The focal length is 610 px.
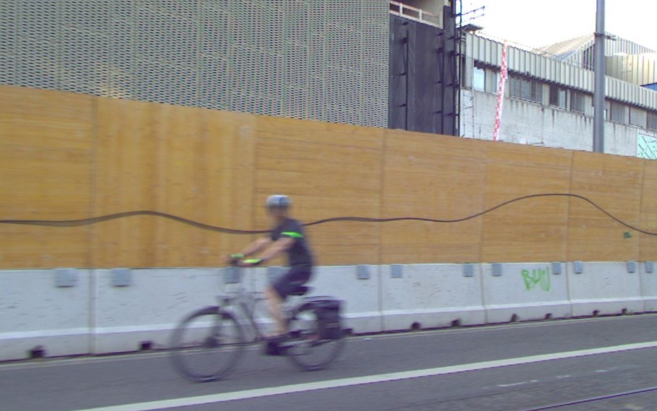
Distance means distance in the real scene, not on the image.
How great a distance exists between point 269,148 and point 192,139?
40.4 inches

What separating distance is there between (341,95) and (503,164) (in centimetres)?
1829

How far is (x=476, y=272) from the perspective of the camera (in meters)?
10.2

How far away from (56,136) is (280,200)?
285 cm

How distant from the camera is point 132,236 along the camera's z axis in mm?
7926

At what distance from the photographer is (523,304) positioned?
10.4 metres

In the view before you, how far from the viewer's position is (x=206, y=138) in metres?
8.27

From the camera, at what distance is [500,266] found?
10407mm

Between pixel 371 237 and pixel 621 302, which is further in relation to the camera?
pixel 621 302

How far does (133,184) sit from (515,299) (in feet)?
21.2

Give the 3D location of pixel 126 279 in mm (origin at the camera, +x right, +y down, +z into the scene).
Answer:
(-2470, 885, 7847)

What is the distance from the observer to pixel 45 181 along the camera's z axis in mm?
7519

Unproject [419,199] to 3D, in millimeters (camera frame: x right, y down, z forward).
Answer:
(1469, -89, 9715)

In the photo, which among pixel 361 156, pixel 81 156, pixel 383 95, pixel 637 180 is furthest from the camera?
pixel 383 95

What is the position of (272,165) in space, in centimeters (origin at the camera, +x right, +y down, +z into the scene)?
(-75, -53, 866)

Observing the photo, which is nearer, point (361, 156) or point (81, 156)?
point (81, 156)

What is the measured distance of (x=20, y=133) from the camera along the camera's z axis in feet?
24.3

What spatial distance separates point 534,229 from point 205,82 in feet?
55.4

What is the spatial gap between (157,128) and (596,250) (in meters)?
8.30

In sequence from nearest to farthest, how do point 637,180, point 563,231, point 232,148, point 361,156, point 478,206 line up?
1. point 232,148
2. point 361,156
3. point 478,206
4. point 563,231
5. point 637,180

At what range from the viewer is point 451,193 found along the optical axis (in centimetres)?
997

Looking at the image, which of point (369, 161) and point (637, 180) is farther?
point (637, 180)

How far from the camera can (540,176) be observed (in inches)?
424
